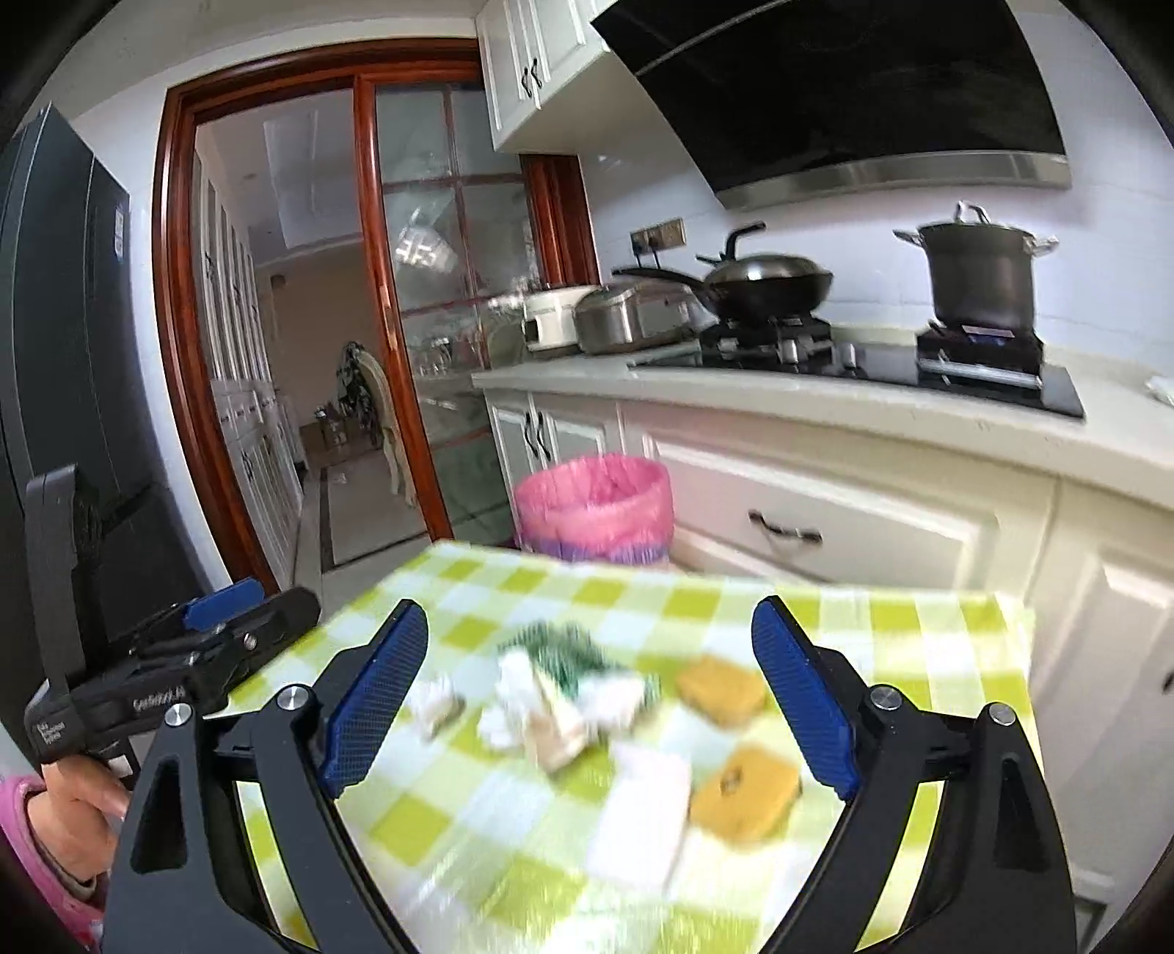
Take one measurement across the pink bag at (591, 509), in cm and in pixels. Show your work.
True size ~ 22.0 cm
Opposite edges: (516, 509), (673, 509)
Size in the image = 673 - 516 = 157 px
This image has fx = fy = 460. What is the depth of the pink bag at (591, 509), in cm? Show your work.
Depth = focal length * true size / size in the image = 460 * 22.0 / 157 = 64.5 cm
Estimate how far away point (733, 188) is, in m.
0.904
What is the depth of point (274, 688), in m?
0.406
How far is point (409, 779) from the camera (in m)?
0.297
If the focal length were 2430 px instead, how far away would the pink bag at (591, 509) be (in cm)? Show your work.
Depth = focal length * true size / size in the image = 2430 * 22.0 / 157 = 340.5 cm
